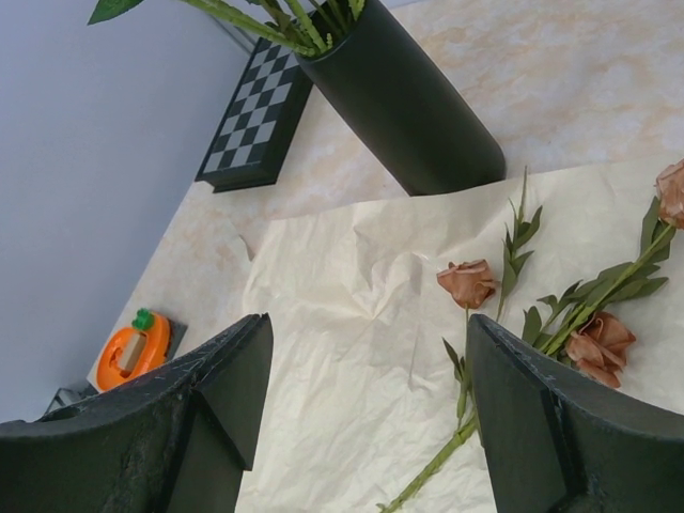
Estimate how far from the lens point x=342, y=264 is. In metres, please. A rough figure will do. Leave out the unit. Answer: 0.48
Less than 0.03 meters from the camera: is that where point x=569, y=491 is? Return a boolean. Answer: False
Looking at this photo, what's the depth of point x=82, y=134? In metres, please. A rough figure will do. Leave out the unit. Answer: 0.78
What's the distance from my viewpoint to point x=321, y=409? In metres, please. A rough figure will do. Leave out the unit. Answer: 0.45
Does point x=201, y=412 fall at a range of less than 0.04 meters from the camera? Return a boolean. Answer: False
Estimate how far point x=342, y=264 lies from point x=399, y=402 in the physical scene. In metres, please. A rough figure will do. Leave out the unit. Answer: 0.15
